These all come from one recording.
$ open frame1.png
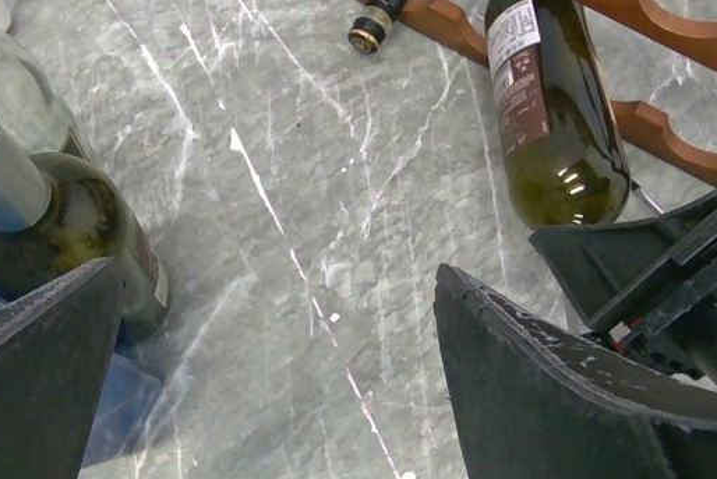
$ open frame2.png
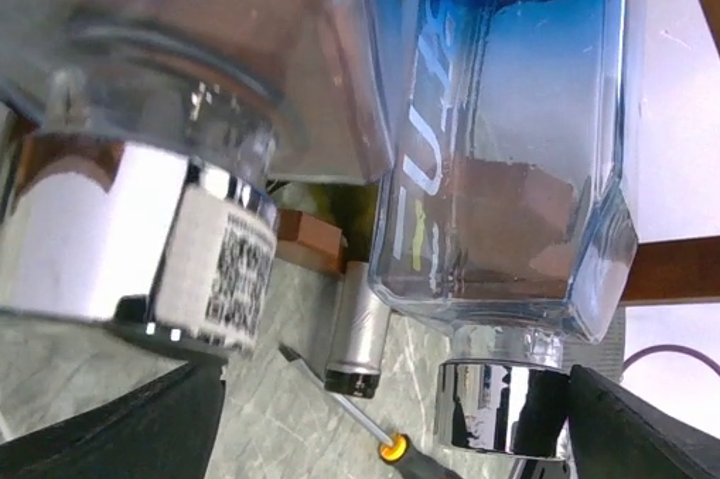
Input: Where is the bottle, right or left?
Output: right
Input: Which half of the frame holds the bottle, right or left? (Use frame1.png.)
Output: right
